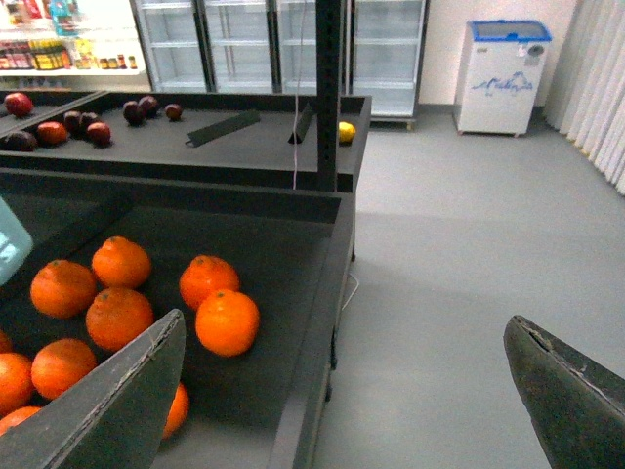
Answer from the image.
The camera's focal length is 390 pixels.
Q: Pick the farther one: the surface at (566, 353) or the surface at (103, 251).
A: The surface at (103, 251), by depth.
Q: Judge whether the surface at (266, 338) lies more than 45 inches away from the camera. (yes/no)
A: no
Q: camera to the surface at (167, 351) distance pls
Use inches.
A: 3.4 inches or so.
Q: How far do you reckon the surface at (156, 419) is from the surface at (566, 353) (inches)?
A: Close to 3.5 inches.
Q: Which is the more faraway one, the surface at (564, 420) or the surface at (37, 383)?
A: Probably the surface at (37, 383).
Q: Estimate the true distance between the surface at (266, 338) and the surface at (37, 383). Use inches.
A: About 11.5 inches, straight-line.
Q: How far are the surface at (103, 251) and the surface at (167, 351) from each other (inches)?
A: About 26.0 inches, straight-line.
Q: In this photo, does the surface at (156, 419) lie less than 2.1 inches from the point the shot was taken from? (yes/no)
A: no
